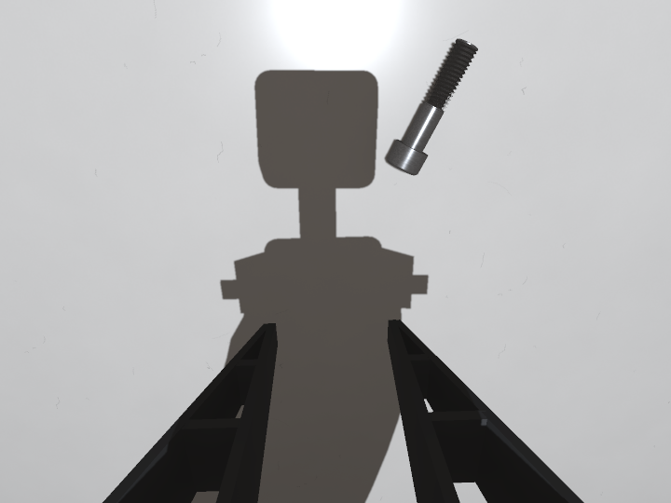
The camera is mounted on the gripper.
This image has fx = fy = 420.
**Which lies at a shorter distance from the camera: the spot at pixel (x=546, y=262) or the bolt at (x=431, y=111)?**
The bolt at (x=431, y=111)

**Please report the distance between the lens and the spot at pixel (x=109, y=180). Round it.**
19cm

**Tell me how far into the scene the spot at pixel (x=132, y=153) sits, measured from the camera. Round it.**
19cm

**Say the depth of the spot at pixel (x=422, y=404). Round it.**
7cm

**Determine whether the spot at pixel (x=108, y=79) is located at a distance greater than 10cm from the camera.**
Yes

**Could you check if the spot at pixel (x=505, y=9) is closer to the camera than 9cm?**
No

